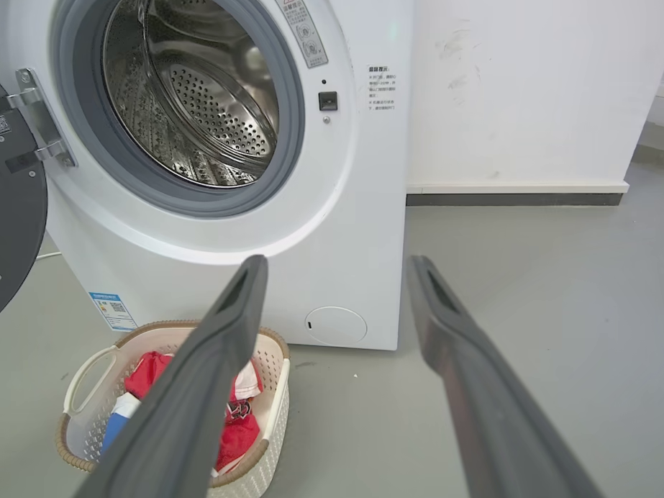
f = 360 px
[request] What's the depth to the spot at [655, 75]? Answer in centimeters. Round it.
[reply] 86cm
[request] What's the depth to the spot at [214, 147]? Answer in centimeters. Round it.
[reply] 88cm
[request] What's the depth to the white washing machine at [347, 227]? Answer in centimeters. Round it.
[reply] 51cm
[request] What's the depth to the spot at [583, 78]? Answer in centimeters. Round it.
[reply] 88cm
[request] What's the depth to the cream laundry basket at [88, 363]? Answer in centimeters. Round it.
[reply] 52cm
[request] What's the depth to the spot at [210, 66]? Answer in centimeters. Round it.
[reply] 78cm
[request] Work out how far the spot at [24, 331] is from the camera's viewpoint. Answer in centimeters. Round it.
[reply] 83cm
